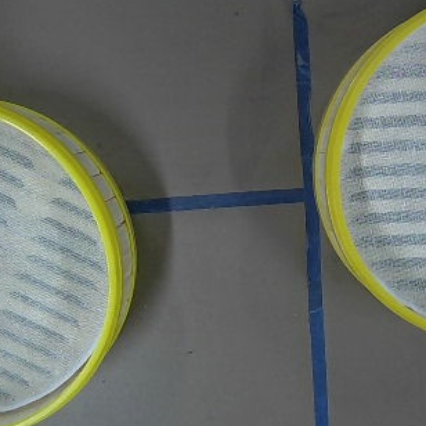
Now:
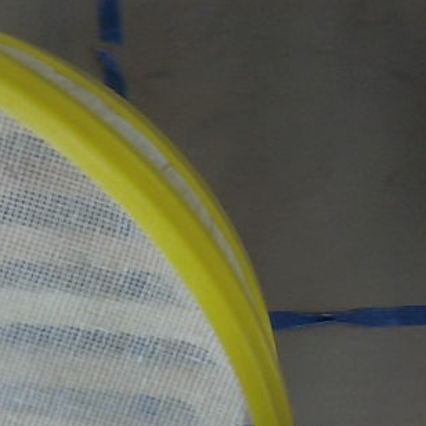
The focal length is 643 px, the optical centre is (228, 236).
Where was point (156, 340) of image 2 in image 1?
[418, 118]
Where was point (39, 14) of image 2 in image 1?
out of view
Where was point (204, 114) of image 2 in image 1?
[358, 42]
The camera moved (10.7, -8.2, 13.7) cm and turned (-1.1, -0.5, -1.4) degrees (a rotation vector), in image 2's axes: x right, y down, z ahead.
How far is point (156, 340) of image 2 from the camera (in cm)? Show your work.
In image 1: (418, 118)
Lens distortion: small
Corrected for the turn = (418, 118) rotated by (1.1, 0.5, 1.4) degrees = (428, 110)
Shift in x = 428 − 156 = 272 px
Pixels from centre = 428 − 228 = 200 px
Depth = (focal length × move right − pixels from centre × move ahead) ÷ shift = (643 × 10.7 − 200 × 13.7) ÷ 272 = (6880.1 − 2740) ÷ 272 = 4140.1 ÷ 272 = 15.2 cm
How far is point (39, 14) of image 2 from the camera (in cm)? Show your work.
In image 1: out of view, so can't triangulate
Depth ≈ 29.4 cm
